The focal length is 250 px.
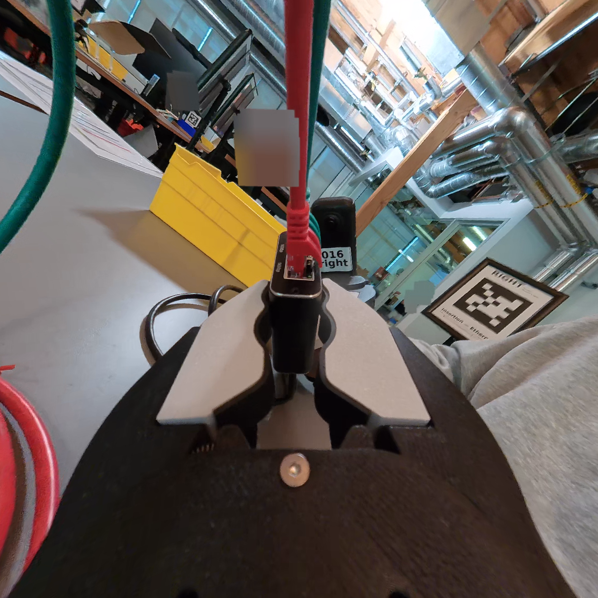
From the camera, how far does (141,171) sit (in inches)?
19.87

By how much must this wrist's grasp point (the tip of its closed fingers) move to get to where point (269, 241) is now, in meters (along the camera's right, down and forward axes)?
(-0.043, -0.078, 0.236)

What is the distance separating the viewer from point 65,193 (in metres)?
0.259

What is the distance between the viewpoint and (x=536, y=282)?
2.585 ft

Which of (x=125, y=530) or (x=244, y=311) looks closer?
(x=125, y=530)

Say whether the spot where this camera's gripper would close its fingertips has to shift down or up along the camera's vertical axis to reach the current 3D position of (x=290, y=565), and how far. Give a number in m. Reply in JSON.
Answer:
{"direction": "down", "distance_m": 0.051}

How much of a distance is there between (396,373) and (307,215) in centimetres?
6.3

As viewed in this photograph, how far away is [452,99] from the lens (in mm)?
2850

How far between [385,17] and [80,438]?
441.0 centimetres

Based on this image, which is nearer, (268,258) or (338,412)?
(338,412)

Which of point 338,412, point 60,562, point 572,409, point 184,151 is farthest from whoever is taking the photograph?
point 184,151

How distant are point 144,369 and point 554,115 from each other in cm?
406.6

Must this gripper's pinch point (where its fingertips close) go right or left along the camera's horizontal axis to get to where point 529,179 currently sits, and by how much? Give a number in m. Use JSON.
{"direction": "right", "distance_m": 2.087}

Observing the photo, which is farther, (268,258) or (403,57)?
(403,57)

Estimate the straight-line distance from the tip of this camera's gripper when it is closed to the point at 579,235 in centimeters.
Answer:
353.0

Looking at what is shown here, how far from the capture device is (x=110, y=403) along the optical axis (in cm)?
13.4

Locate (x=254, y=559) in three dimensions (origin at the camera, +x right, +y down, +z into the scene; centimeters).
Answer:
(-0.7, 4.1, 4.0)

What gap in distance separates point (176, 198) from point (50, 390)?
0.316m

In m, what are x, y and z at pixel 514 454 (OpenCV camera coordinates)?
(0.205, 0.148, 0.240)

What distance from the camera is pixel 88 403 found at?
0.126 meters

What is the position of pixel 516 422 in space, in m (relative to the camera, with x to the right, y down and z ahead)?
(0.228, 0.129, 0.262)

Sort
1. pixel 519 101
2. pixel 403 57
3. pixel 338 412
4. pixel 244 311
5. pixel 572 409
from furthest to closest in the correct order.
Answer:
pixel 403 57, pixel 519 101, pixel 572 409, pixel 244 311, pixel 338 412

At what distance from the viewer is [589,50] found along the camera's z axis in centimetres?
209.6

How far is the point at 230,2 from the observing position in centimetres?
422.4

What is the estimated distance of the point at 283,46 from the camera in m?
4.281

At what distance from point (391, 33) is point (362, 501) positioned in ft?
15.960

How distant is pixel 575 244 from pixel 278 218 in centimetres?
292.6
